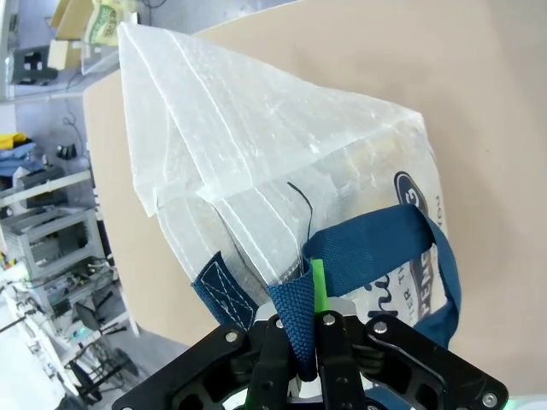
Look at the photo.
Query: delta depth point (498, 164) vs point (270, 351)?
Result: 7.8 in
Query: Give me the range from the camera to point (472, 48).
Result: 10.6 in
Query: Which object lies further away from the lens, point (76, 347) or point (514, 43)?
Result: point (76, 347)
Query: How far are point (76, 347) and point (332, 51) from each other?
Result: 84.9 in
Query: Need depth of point (468, 120) from the camera.
Result: 11.6 in
Query: More than 10 in between the camera and point (332, 51)?
Result: yes
Query: how far is point (270, 351) from point (514, 43) in real life
Result: 15.4 in
